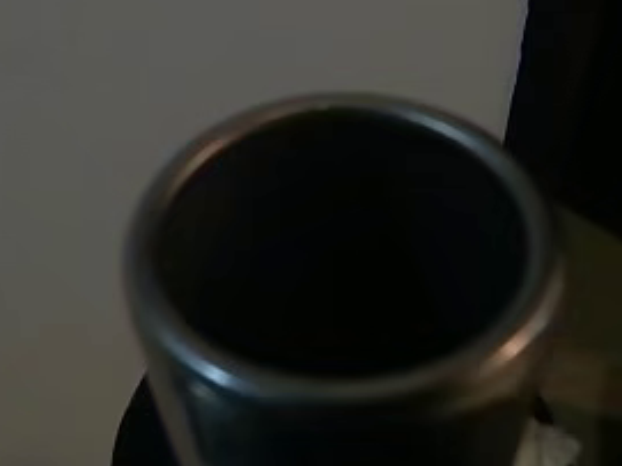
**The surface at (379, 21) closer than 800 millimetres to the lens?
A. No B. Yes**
B

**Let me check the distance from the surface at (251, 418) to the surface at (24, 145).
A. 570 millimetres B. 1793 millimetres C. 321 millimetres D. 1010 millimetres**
C

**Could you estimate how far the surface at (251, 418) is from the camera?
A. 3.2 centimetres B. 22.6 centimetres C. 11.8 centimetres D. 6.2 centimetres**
D

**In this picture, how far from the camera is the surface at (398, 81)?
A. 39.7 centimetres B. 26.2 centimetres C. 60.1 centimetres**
A

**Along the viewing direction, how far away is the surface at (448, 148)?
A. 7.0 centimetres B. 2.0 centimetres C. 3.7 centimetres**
A

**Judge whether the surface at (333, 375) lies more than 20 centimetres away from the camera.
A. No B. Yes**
A

